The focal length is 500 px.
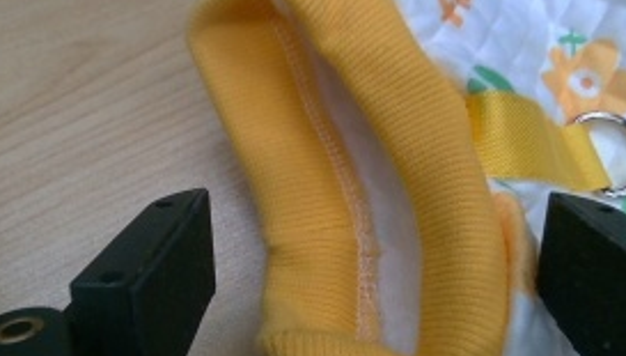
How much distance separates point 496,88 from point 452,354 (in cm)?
5.9

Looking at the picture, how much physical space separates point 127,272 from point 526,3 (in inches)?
5.21

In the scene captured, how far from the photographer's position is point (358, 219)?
11.5cm

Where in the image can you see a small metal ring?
[611, 150]

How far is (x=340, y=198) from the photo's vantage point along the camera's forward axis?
0.116m

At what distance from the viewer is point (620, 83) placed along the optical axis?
0.453 ft

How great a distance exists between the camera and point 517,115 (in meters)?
0.109

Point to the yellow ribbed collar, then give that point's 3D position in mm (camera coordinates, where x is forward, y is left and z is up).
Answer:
[381,219], at (112, -16, -9)

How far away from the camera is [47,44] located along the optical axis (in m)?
0.156

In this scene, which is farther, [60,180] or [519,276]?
[60,180]

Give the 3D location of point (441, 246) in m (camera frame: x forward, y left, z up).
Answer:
(0.094, -0.025, -0.013)

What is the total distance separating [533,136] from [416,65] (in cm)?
3.1

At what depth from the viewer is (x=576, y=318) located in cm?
7.6

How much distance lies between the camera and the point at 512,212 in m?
0.091

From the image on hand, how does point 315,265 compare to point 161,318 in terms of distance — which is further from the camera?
point 315,265

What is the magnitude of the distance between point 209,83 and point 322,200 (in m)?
0.040

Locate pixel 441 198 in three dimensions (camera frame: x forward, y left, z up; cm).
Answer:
(9.7, -2.5, -0.4)

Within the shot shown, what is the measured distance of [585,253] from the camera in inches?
2.95

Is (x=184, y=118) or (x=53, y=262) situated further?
(x=184, y=118)
